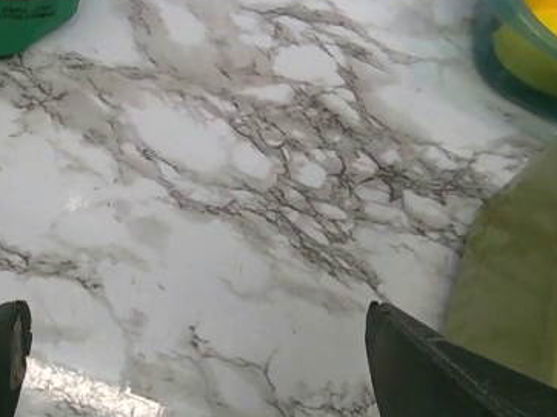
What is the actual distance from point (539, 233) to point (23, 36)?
0.343 m

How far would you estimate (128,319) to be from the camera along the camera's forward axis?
0.363 meters

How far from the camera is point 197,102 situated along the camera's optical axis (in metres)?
0.445

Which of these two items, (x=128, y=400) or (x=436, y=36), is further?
(x=436, y=36)

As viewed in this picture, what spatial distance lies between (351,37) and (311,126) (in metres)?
0.100

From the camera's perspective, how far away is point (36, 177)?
385mm

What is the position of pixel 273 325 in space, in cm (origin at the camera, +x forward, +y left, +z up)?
(38.8, 0.4, -7.6)

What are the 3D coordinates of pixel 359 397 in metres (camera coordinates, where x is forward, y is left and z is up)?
(0.384, -0.051, -0.121)

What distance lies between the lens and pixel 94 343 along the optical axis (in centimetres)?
35.1

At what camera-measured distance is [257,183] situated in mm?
429

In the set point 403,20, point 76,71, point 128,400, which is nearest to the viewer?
point 128,400

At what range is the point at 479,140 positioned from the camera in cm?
50.3

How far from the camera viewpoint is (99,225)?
1.258ft

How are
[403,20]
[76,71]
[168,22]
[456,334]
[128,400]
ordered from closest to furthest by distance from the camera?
[128,400] → [456,334] → [76,71] → [168,22] → [403,20]

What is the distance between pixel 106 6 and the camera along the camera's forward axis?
45.8cm

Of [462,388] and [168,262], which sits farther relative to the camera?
[168,262]

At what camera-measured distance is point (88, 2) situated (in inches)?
17.91

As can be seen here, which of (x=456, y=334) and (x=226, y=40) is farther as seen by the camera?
(x=226, y=40)

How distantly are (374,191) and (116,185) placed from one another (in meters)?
0.188

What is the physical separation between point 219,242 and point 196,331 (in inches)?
2.50

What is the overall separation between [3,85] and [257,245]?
208mm

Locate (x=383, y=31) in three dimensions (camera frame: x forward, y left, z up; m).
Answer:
(0.526, -0.087, 0.148)

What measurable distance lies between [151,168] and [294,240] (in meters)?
0.110
